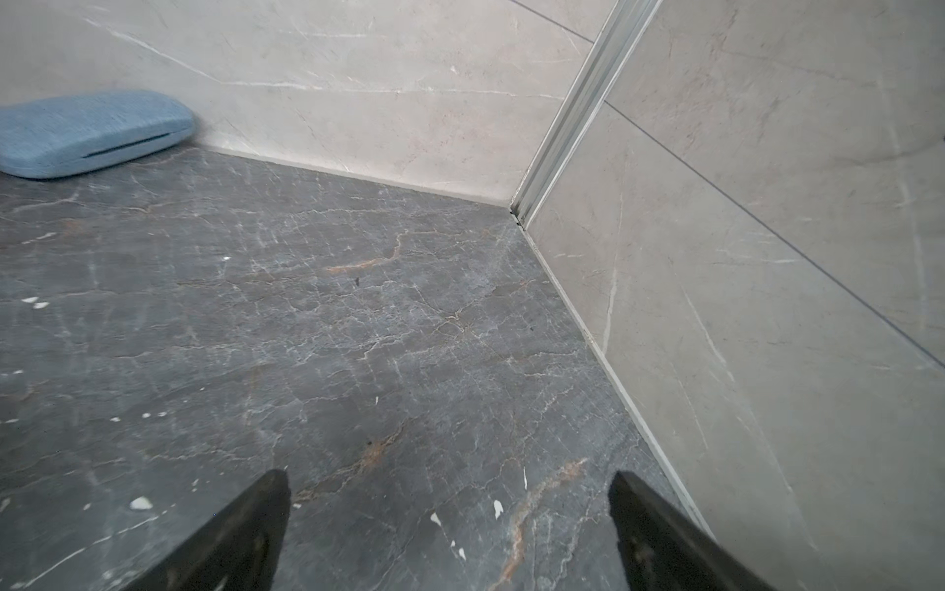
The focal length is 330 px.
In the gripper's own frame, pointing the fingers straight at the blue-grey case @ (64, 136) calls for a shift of 0.315 meters to the left and 0.076 meters up.
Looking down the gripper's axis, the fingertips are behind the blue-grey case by 0.224 meters.
